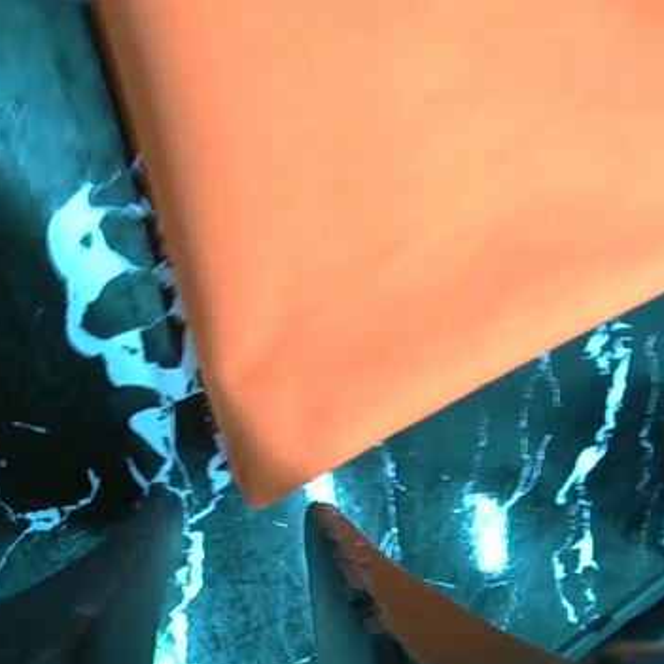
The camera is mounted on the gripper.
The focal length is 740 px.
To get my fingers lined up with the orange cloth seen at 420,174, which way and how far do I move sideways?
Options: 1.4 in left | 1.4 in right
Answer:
1.4 in right
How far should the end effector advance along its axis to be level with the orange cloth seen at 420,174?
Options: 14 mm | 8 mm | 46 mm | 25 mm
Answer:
46 mm
